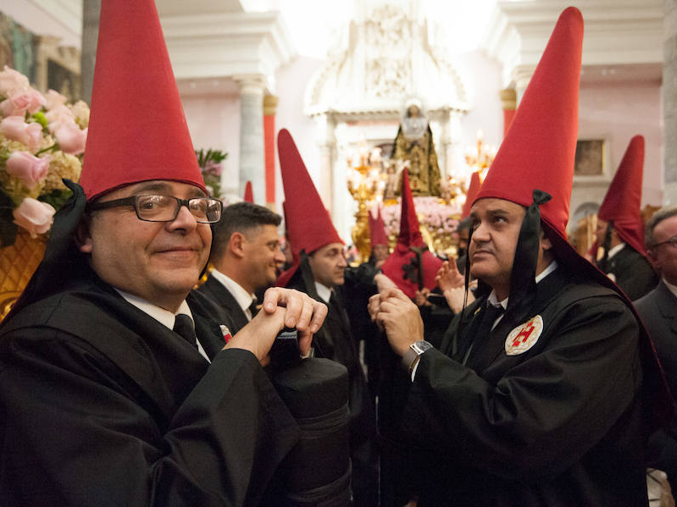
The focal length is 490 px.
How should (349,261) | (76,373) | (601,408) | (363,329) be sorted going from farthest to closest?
(349,261) → (363,329) → (601,408) → (76,373)

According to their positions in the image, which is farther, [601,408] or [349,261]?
[349,261]

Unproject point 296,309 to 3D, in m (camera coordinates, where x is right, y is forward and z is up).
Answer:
(-0.10, 1.14, -0.13)

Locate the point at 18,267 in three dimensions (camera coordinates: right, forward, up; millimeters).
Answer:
(-1113, 1734, -47)

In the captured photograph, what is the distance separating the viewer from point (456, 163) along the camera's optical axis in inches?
518

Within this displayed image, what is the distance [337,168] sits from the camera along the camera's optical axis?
45.4 feet

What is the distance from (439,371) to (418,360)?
93mm

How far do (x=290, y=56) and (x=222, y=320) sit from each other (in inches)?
541

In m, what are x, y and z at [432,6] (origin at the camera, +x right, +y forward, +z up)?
(2.74, 14.27, 7.20)

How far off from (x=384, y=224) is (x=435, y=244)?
1.09m

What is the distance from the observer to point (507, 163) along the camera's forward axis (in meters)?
1.66

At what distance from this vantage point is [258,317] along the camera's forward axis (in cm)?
114

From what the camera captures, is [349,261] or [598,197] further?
[598,197]

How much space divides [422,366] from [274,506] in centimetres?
61

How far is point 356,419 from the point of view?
2.58 m

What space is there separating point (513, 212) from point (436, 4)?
14.8 meters

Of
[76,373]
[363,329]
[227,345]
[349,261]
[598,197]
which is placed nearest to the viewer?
[76,373]

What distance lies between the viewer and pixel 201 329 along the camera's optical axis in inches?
54.4

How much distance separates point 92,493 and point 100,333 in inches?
11.4

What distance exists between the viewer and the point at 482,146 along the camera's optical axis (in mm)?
8117

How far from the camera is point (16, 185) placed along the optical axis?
62.8 inches

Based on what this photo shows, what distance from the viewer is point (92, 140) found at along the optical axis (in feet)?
3.90

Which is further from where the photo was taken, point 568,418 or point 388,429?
point 388,429
